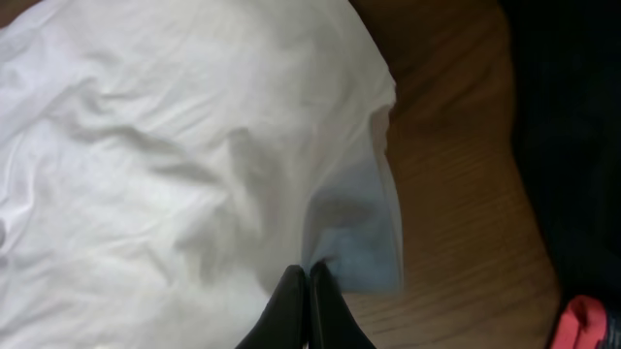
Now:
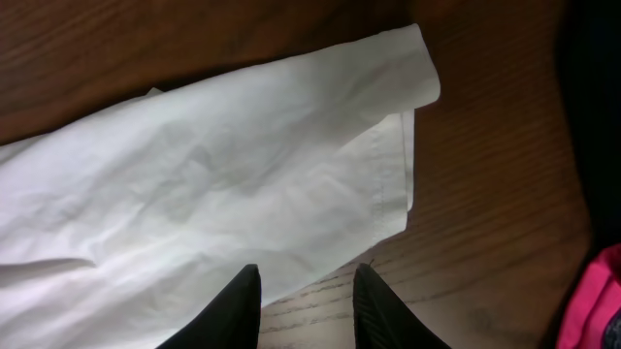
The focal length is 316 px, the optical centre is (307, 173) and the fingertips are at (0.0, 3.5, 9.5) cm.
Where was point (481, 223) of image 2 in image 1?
[468, 276]
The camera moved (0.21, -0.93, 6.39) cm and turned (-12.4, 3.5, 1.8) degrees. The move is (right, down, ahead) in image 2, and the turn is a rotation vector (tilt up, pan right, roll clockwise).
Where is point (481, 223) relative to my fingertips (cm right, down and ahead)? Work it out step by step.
Match in image 1: (468, 276)
Lens distortion: small
Corrected for the turn = (468, 276) rotated by (12.4, -3.5, -1.8) degrees = (440, 198)
Disparity in x = 440 - 481 = -41 px
Pixels from centre = 440 - 307 = 133 px
Depth = (focal length × move right - pixels from centre × move ahead) / disparity = (316 × 0.21 - 133 × 6.39) / (-41) = (66.36 - 849.87) / (-41) = -783.51 / (-41) = 19.1 cm
Right of the camera = (x - centre x) × depth / focal length = (481 - 307) × 19.1 / 316 = 10.5 cm
Down from the camera = (y - centre y) × depth / focal length = (223 - 173) × 19.1 / 316 = 3.0 cm
From the fingertips = (right, down, depth) - fingertips = (10.5, 3.0, 19.1) - (0.0, 3.5, 9.5) = (10.5, -0.5, 9.6) cm
Between the fingers? no
